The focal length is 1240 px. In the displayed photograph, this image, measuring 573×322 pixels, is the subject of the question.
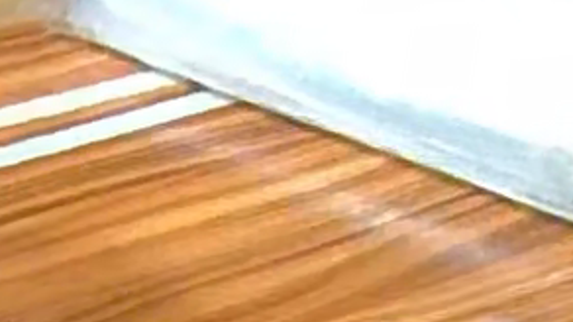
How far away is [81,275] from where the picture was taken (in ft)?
1.838

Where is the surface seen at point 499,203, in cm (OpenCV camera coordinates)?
(9.7, 1.9, 57.5)

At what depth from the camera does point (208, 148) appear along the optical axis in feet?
1.978

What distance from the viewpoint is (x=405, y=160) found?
585mm

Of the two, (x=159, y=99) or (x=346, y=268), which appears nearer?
(x=346, y=268)

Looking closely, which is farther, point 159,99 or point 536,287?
point 159,99

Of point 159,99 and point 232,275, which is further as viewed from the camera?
point 159,99

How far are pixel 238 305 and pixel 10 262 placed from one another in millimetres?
107

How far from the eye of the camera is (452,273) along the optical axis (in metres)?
0.559

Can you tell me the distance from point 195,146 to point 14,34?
11.4 cm

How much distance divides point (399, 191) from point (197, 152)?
3.92 inches

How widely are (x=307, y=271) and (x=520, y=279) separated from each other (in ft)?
0.310

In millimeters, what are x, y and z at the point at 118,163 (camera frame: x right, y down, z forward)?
(-82, 1, 600)

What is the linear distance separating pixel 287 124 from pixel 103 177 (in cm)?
9.3

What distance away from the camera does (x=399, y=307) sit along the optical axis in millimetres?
548

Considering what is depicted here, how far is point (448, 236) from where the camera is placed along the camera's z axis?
22.41 inches

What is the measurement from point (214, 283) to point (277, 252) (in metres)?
0.032

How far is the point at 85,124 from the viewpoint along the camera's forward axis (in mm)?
614

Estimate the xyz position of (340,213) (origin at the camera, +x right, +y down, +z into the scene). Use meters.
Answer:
(0.025, 0.024, 0.579)

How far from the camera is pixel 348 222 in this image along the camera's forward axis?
1.891 ft

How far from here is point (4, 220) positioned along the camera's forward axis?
578 millimetres
